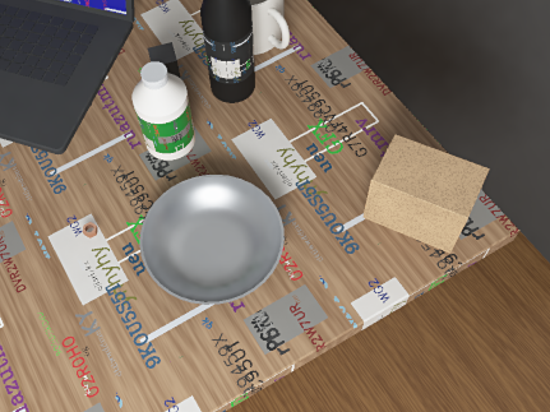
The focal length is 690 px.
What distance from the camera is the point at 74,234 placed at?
32.20 inches

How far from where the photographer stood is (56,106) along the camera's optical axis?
35.31 inches

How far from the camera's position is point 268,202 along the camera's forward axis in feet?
2.612

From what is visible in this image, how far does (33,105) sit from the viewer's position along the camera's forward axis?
0.899m

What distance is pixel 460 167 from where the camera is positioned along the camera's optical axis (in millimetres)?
757

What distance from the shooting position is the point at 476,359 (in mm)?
1365

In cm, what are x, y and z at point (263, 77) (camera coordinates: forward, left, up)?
(93.0, 1.7, 17.3)

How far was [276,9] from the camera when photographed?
2.905ft

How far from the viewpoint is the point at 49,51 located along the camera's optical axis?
0.942 metres

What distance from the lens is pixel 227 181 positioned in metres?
0.815
